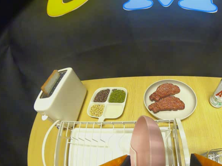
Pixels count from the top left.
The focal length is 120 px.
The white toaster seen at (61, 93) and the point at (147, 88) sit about 12.8 in from each other.
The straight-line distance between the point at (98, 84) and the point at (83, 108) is 6.5 in.
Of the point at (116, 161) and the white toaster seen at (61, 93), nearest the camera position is the point at (116, 161).
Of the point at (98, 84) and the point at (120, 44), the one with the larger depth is the point at (98, 84).
